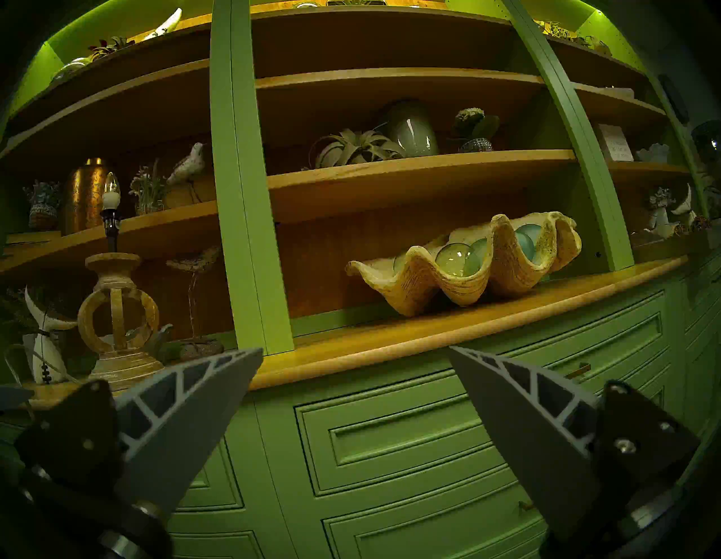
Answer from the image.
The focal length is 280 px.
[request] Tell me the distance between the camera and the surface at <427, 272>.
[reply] around 54 cm
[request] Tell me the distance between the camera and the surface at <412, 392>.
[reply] around 38 cm
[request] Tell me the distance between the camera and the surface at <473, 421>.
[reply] around 39 cm
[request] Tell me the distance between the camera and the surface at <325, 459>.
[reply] around 36 cm
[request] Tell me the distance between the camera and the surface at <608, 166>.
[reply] around 72 cm
